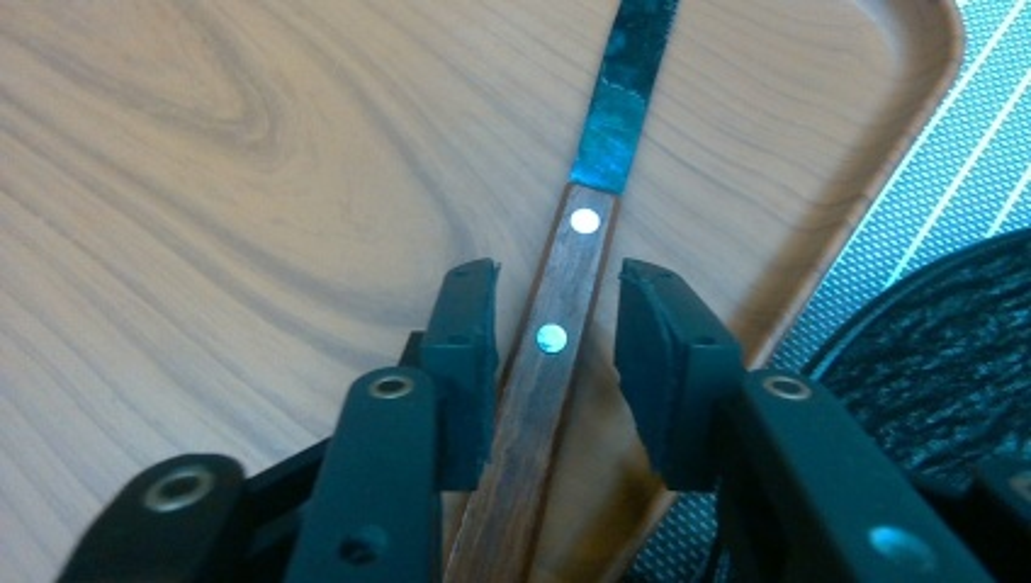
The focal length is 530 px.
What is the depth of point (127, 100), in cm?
13.2
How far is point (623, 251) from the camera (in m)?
0.121
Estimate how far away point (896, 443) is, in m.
0.095
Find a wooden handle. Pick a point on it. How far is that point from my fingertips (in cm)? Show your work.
Where the fingertips would meet: at (556, 332), depth ≈ 11.2 cm
Wooden handle: at (492, 552), depth ≈ 9.1 cm
Forward = object depth - fingertip depth = 9.1 - 11.2 = -2.1 cm
Right of the fingertips ≈ -1.3 cm
Down from the fingertips ≈ 3.7 cm
Straight-line distance = √(forward² + right² + down²) = √((-2.1)² + (-1.3)² + 3.7²) = 4.4 cm
